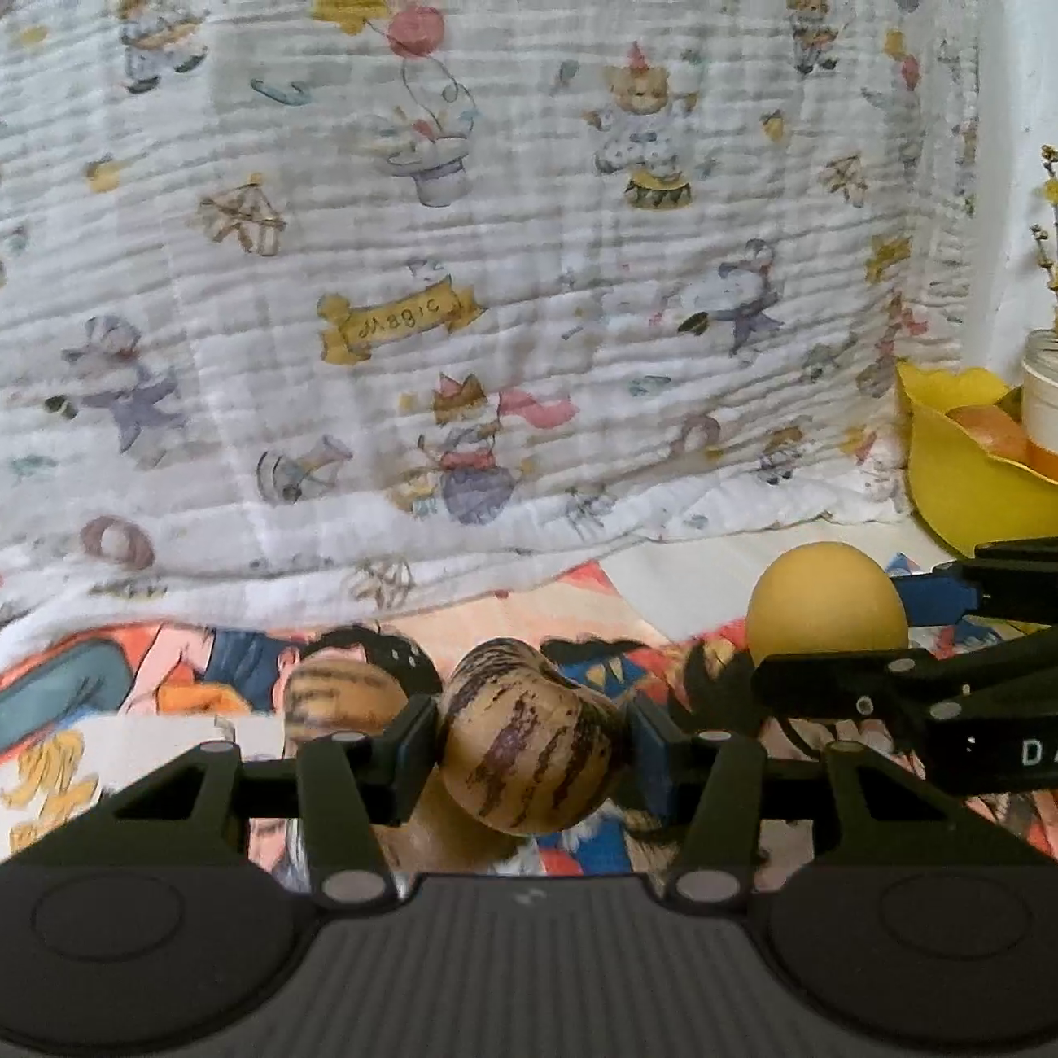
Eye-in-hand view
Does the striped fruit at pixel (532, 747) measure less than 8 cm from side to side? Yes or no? Yes
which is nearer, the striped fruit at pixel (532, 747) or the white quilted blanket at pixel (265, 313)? The striped fruit
